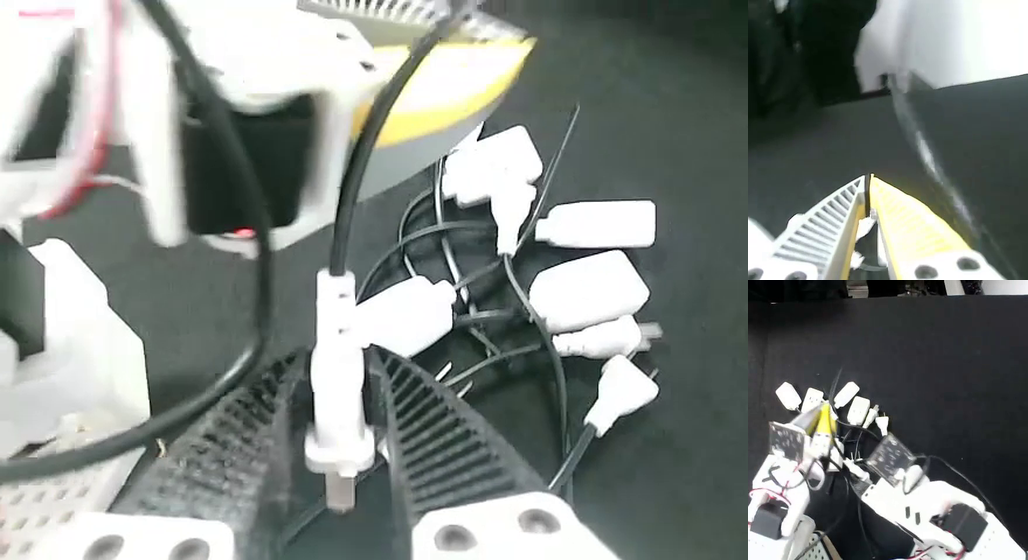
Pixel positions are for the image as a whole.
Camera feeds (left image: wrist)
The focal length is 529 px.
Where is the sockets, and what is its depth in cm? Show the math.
Pixel: (587, 291)
Endpoints: (533, 307), (639, 277)
Size in pixels = sqrt((639 - 533)**2 + (307 - 277)**2) = 110 px
True size ~ 5.4 cm
Distance = focal length * true size / size in pixels = 529 * 5.4 / 110 = 26.0 cm
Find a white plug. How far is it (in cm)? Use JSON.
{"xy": [340, 403], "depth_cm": 11.6}
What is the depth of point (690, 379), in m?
0.25
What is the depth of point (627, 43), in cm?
36.9
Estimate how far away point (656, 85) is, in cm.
35.0
